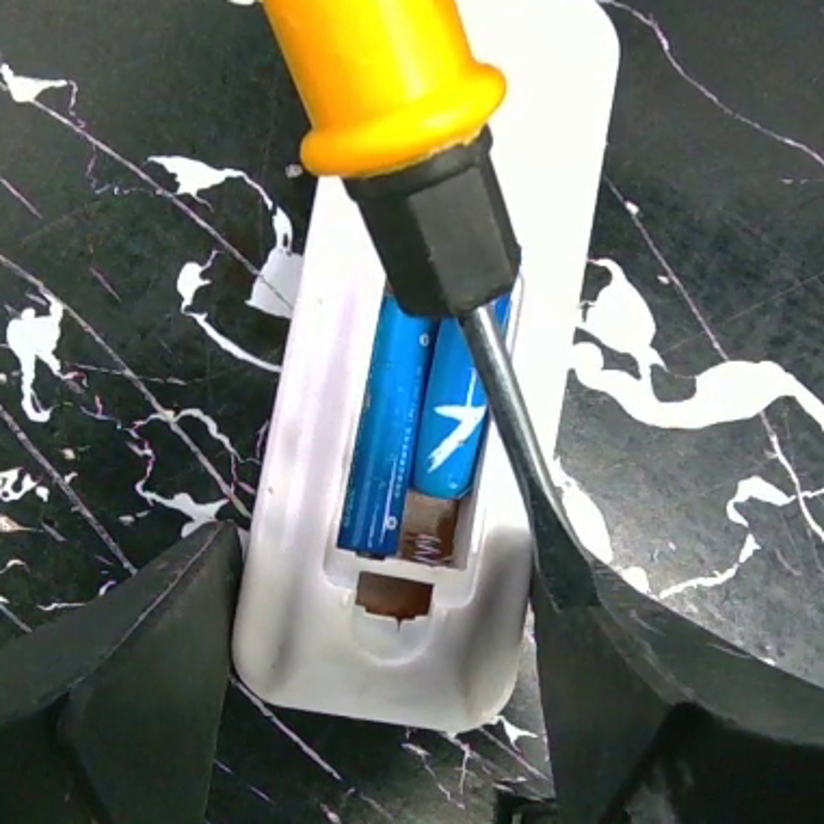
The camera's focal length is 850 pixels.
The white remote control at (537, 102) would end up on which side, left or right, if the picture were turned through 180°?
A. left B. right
A
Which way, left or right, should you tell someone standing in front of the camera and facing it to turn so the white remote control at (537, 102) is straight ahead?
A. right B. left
B
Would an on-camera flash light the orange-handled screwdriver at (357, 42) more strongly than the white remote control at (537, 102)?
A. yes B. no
A
